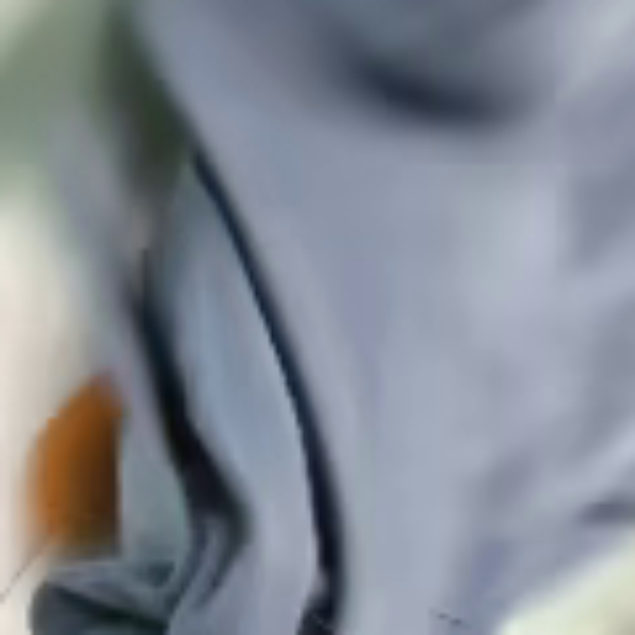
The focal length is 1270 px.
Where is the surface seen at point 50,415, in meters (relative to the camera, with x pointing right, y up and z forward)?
(-0.053, -0.019, 0.248)

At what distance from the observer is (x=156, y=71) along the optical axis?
0.236m

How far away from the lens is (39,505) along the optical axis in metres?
0.254

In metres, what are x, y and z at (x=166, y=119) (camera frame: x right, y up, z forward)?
(-0.028, 0.037, 0.243)

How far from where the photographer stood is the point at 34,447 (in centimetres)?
24.8

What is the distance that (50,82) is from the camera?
0.727ft

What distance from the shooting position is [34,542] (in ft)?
0.843

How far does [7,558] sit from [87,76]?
0.319 ft

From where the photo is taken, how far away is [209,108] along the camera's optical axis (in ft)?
0.773

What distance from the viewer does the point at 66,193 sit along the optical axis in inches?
9.13

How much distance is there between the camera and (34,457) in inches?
9.81

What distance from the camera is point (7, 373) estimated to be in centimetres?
23.7

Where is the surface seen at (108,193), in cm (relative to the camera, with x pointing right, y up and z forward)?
(-3.9, 2.3, 23.9)
